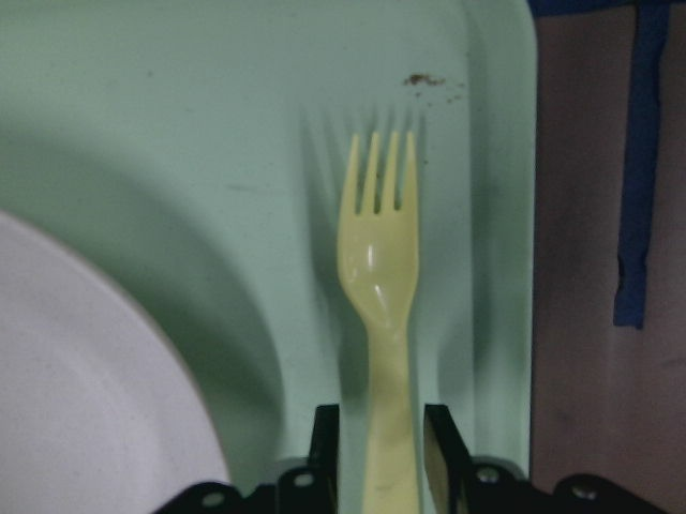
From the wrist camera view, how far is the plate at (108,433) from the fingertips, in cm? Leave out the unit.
9.0
